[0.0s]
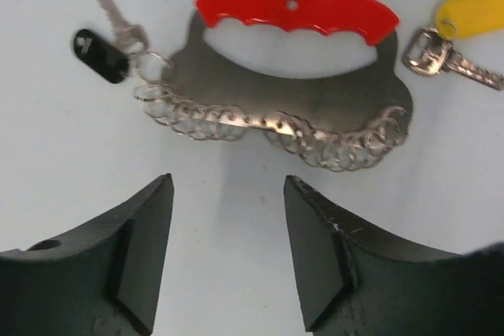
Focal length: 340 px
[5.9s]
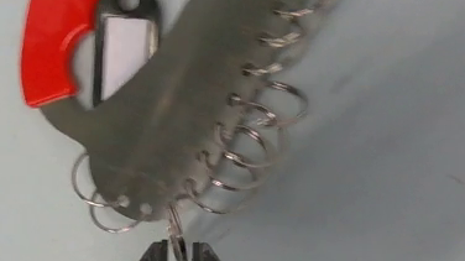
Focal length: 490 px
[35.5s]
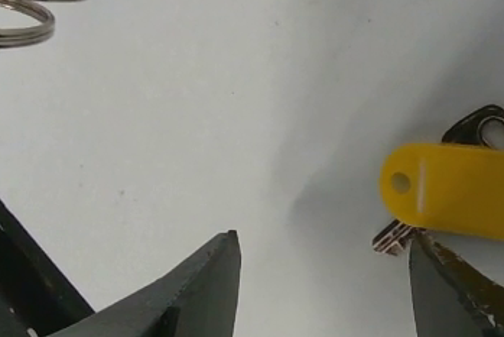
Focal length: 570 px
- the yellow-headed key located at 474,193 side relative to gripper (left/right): right
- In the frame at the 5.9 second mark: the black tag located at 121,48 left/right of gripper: left
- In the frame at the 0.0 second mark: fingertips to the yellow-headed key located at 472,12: 0.155m
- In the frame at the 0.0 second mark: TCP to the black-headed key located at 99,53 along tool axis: 0.108m
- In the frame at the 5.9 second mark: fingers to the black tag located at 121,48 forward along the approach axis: 0.064m
